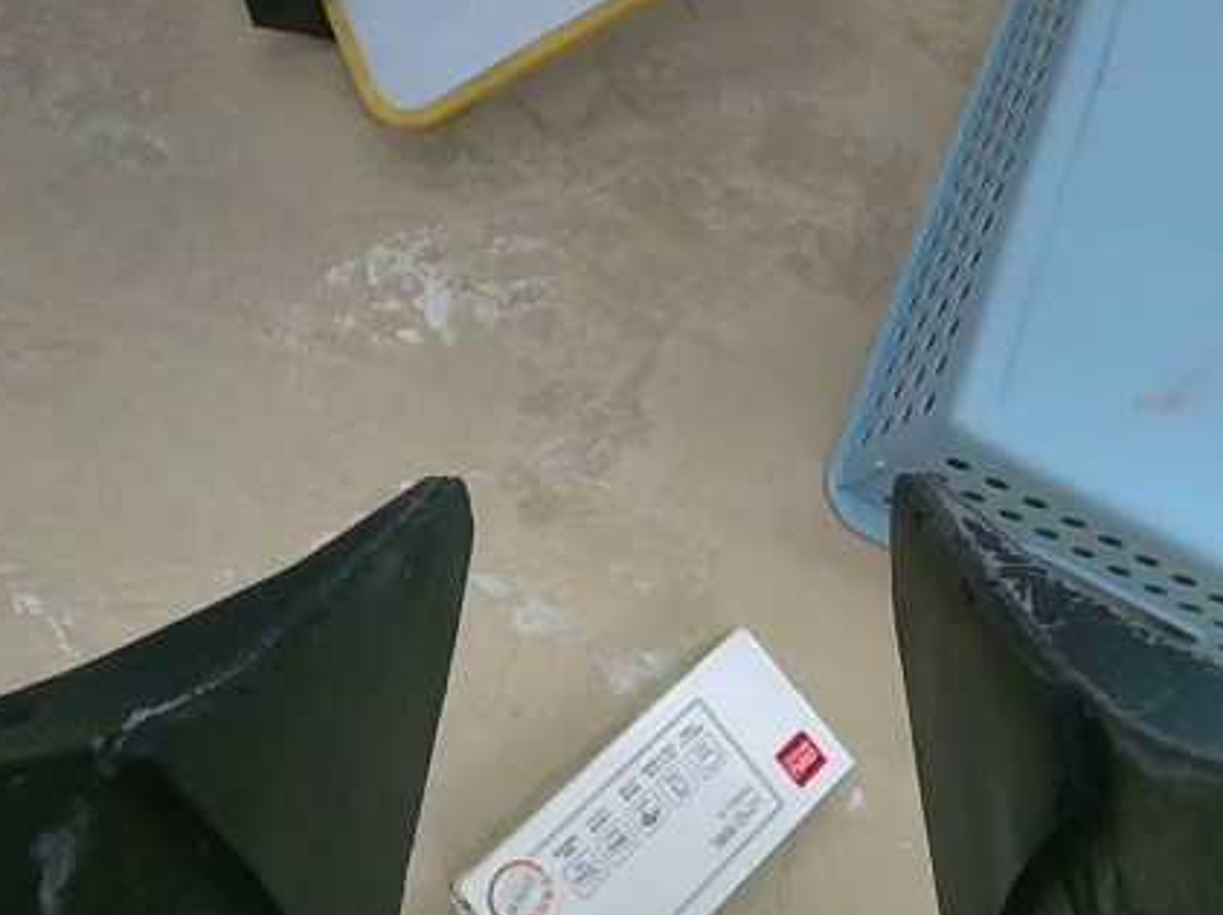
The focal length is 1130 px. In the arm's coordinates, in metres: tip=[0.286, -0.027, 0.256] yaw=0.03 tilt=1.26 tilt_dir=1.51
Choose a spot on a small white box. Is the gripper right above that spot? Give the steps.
Small white box: at (640, 849)
Spot straight below the gripper: (499, 683)
Gap right in the picture ≈ 0.041 m
Gap up in the picture ≈ -0.047 m
Picture right, in the arm's axes = (cos(yaw), sin(yaw)) = (cos(0.03), sin(0.03)) = (1.000, 0.030)
Picture up, in the arm's axes = (-sin(yaw), cos(yaw)) = (-0.030, 1.000)
Move = gap right * picture right + gap up * picture up = 0.041 * (1.000, 0.030) + (-0.047) * (-0.030, 1.000) = (0.042, -0.046) m
Goal = tip + move = (0.286, -0.027) + (0.042, -0.046) = (0.328, -0.073) m
Distance to move = sqrt(0.042^2 + (-0.046)^2) = 0.062 m
Lined up (within 0.02 m)? 0.062 >= 0.02, so no
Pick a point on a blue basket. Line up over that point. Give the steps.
Blue basket: at (1175, 344)
Spot straight below the gripper: (499, 683)
Gap right in the picture ≈ 0.208 m
Gap up in the picture ≈ 0.106 m
Picture right, in the arm's axes = (cos(yaw), sin(yaw)) = (cos(0.03), sin(0.03)) = (1.000, 0.030)
Picture up, in the arm's axes = (-sin(yaw), cos(yaw)) = (-0.030, 1.000)
Move = gap right * picture right + gap up * picture up = 0.208 * (1.000, 0.030) + 0.106 * (-0.030, 1.000) = (0.205, 0.112) m
Goal = tip + move = (0.286, -0.027) + (0.205, 0.112) = (0.491, 0.085) m
Distance to move = sqrt(0.205^2 + 0.112^2) = 0.234 m
Lined up before moving (within 0.02 m)? 0.234 >= 0.02, so no
